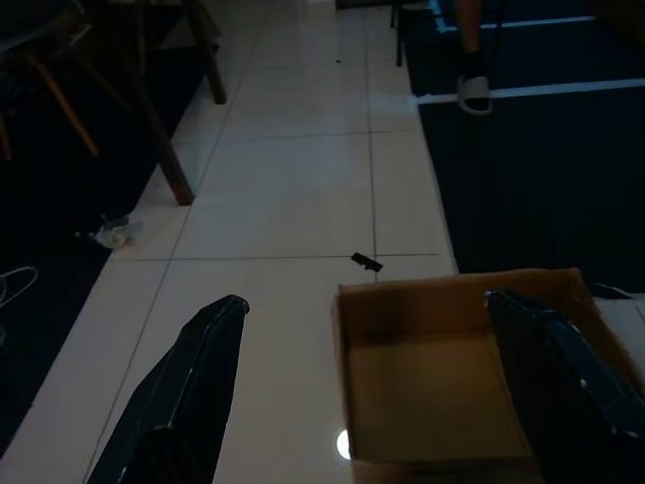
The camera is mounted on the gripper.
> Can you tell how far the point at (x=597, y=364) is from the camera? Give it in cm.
7.3 centimeters
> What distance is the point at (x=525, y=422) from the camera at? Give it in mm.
89 millimeters
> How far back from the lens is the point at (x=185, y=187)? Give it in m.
1.153 meters
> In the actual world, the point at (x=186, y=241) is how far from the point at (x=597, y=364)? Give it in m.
1.113 meters
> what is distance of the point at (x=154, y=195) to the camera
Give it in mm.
1232 millimeters
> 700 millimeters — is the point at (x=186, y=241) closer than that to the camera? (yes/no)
no
